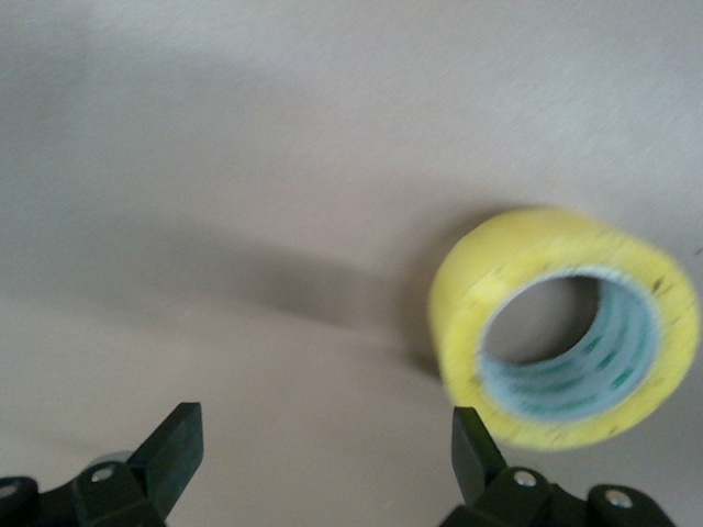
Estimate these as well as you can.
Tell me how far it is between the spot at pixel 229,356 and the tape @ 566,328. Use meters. Roughly 0.189m.
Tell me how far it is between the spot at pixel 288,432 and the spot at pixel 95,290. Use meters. Roughly 0.140m.
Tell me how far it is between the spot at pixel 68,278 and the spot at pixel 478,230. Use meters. Roughly 0.223m.
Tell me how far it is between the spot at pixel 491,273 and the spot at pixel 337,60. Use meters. Roughly 0.116m.
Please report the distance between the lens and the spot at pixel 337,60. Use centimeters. That's 19.1cm.
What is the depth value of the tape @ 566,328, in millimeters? The tape @ 566,328 sits about 228mm away.
